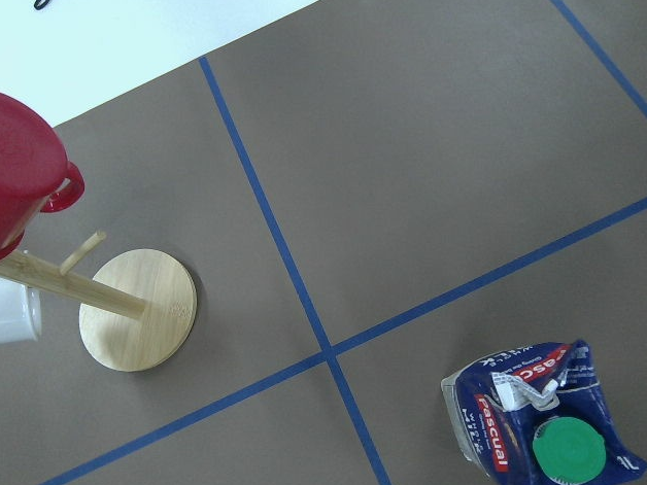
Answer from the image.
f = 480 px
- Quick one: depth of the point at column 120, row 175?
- 56.5 cm
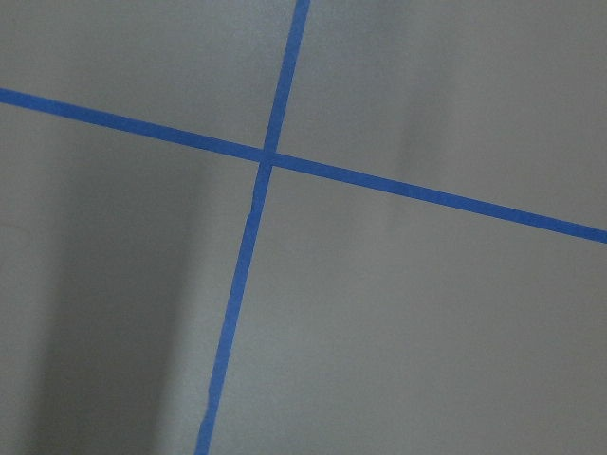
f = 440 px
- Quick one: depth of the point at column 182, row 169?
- 32.1 cm
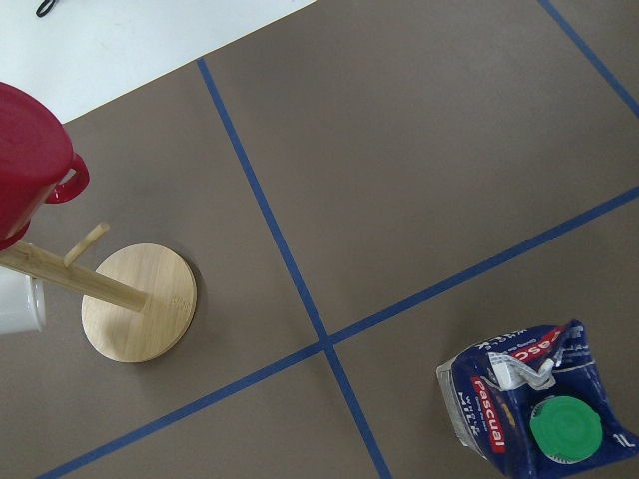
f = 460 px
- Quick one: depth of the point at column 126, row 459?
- 45.6 cm
